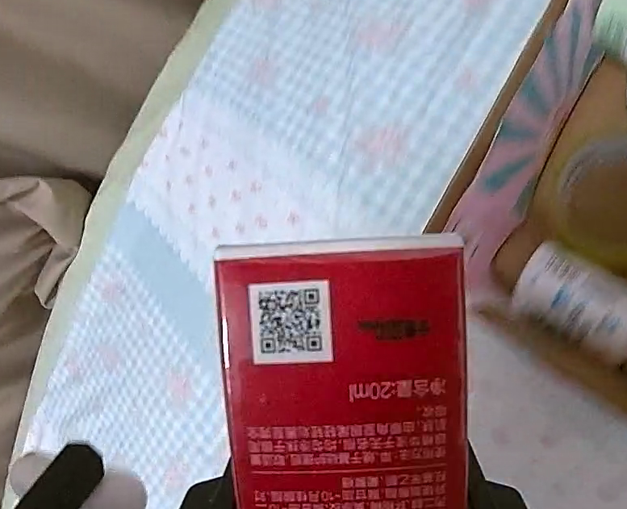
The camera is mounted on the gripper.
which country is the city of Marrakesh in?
Marrakesh is in Morocco.
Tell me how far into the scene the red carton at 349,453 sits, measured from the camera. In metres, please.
0.080 m
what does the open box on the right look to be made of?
Brown cardboard
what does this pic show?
A red box with upside-down Chinese text and a QR code is in front of the camera, above a pastel patchwork-print cloth, with an open box of containers off to the right.
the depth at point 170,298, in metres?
0.580 m
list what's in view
Red box, patterned cloth, open cardboard box with containers, beige fabric, gripper tips
